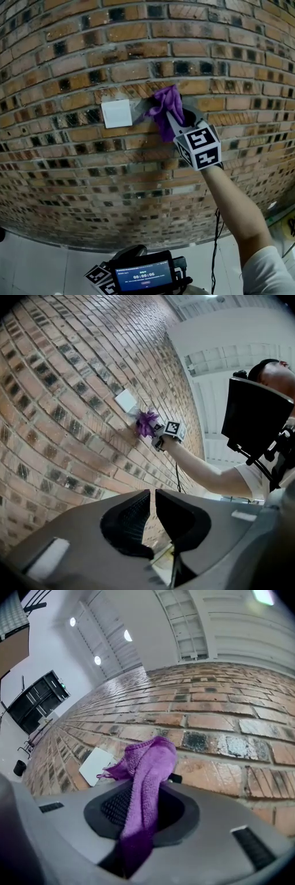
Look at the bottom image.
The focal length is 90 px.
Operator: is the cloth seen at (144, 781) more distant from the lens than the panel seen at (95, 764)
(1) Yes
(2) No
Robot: (2) No
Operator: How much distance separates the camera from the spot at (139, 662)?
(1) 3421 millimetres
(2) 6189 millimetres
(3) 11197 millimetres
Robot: (1) 3421 millimetres
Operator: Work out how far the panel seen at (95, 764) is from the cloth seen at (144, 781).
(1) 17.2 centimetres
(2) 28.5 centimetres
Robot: (1) 17.2 centimetres
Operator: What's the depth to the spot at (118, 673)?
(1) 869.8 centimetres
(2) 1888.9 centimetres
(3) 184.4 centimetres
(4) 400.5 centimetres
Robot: (4) 400.5 centimetres
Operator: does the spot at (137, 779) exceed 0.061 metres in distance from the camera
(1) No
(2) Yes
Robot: (2) Yes
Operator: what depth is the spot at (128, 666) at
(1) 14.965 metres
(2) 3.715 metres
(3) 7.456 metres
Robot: (2) 3.715 metres
